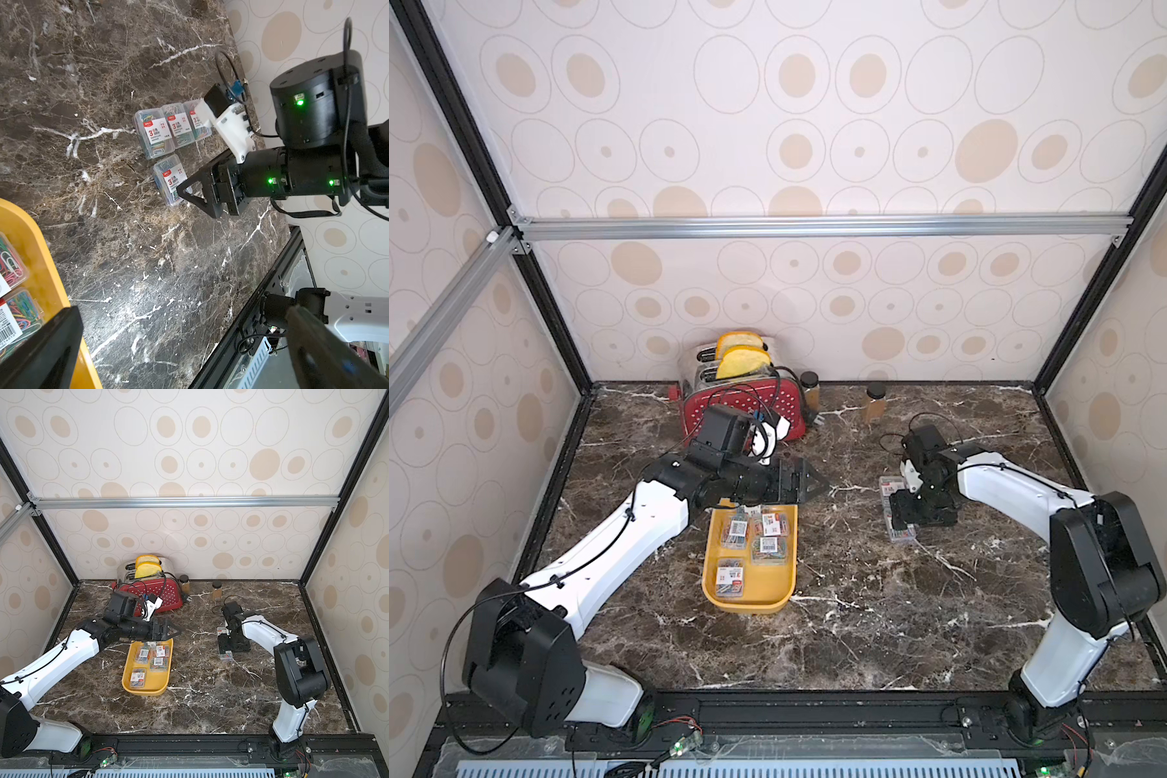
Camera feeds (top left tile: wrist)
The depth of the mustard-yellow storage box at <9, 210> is 175 mm.
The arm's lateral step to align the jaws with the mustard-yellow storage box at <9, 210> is 139 mm to the left.
